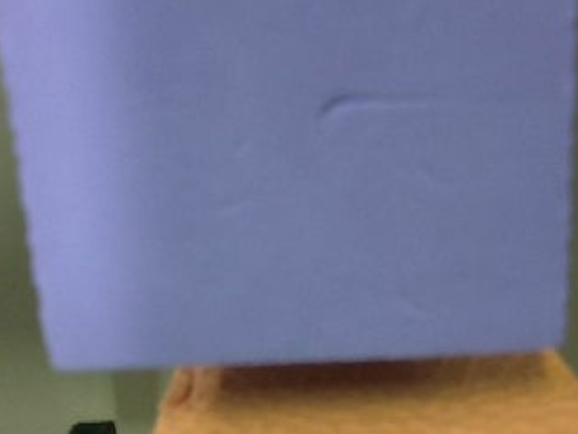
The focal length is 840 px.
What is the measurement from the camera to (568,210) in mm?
93

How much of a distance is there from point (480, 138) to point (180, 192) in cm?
3.3

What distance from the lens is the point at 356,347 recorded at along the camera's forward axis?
9.7 centimetres

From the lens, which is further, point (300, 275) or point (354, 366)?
point (354, 366)

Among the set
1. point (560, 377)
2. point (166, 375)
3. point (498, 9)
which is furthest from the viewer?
point (166, 375)

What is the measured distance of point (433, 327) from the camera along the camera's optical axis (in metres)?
0.096

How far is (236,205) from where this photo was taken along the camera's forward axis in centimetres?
9.3

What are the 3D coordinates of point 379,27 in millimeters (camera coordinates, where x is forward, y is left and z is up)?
(88, -9, 20)

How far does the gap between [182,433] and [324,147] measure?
0.045m

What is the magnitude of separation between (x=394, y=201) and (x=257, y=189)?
0.015 metres

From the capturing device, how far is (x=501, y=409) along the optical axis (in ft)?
0.364

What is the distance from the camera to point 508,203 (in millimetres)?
92

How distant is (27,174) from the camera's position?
9.2 cm

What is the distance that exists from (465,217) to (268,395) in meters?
0.042

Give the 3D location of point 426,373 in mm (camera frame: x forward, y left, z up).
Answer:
(122, -20, -23)

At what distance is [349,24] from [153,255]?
3.3 cm

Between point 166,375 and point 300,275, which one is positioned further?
point 166,375

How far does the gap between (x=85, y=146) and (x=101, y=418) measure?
9.0 centimetres

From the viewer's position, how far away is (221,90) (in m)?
0.090

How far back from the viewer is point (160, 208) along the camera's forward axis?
9.3cm

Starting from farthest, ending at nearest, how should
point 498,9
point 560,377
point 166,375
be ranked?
point 166,375 → point 560,377 → point 498,9

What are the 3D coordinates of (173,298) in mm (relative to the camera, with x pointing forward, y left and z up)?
(95, 13, -9)
